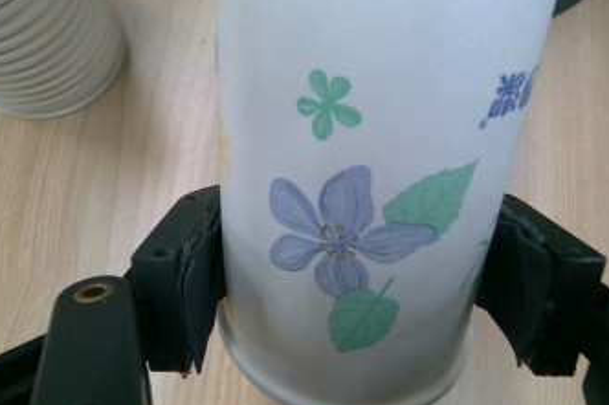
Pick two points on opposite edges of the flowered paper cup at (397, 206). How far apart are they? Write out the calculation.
Actual size ≈ 5.1 cm
Edge pixels: (222, 206), (499, 206)
Apparent size = 499 − 222 = 277 px
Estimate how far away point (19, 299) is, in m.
0.16
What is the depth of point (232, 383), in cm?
16.1
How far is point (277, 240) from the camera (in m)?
0.07
